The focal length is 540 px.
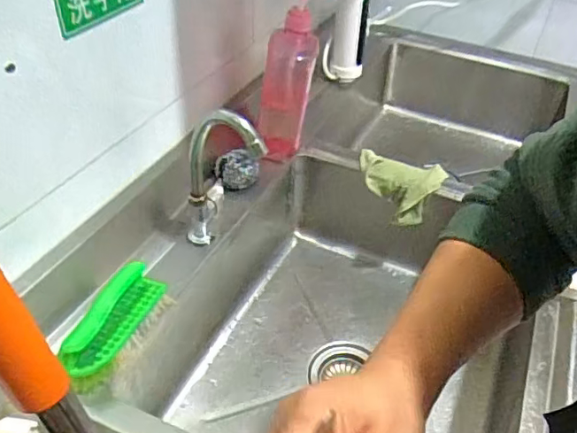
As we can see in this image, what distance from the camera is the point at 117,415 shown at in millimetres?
533

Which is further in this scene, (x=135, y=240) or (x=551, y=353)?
(x=135, y=240)

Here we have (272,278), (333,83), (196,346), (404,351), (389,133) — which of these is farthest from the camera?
(389,133)

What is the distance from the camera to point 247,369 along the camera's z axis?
0.78 m

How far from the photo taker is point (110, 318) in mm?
577

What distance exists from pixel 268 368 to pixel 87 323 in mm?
310

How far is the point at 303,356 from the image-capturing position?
81.0 centimetres

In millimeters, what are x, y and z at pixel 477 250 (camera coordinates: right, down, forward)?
(143, 26, 401)

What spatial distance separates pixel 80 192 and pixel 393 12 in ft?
2.58

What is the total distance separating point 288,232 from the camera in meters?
0.97

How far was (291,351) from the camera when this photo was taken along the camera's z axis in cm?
81.5

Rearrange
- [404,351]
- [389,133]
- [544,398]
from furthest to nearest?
1. [389,133]
2. [544,398]
3. [404,351]

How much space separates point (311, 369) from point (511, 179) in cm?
47.9

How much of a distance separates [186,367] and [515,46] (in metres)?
1.15

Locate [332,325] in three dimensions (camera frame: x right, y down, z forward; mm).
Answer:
(71, 175, 855)

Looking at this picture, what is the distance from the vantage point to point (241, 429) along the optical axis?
71.4 centimetres

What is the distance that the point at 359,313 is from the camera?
87.2 cm

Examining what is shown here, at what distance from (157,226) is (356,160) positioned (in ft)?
1.16

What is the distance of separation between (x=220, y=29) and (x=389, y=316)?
608 millimetres

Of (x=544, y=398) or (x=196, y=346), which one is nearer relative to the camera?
(x=544, y=398)

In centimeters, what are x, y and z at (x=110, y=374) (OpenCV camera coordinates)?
(-18.6, 16.5, 56.3)

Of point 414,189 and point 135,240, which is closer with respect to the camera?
point 135,240

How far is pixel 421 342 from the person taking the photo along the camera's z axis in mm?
351
